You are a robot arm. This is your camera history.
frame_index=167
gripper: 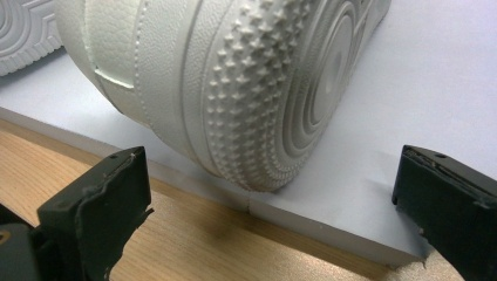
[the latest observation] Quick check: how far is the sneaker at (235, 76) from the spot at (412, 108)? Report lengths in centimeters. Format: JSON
{"value_cm": 11.5}
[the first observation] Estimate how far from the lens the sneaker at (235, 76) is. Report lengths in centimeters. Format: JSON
{"value_cm": 4.8}
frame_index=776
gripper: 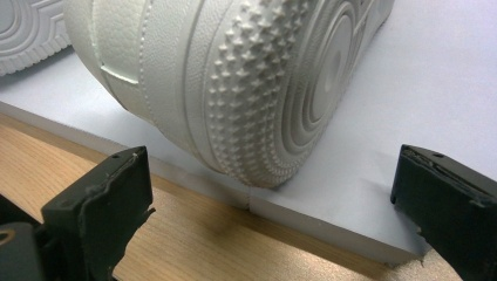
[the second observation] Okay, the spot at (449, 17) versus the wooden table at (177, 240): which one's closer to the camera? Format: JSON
{"value": "wooden table at (177, 240)"}
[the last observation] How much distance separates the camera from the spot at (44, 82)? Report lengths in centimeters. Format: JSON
{"value_cm": 17.3}
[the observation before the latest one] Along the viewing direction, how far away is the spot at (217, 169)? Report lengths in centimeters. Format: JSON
{"value_cm": 7.0}
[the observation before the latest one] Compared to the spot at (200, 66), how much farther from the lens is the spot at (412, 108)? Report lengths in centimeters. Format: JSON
{"value_cm": 7.6}
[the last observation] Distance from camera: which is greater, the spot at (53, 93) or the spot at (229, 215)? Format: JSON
{"value": "spot at (53, 93)"}
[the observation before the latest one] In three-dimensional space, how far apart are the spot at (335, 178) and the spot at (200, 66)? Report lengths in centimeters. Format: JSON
{"value_cm": 7.7}
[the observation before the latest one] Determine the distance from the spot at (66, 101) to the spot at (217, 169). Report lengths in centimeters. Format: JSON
{"value_cm": 13.8}
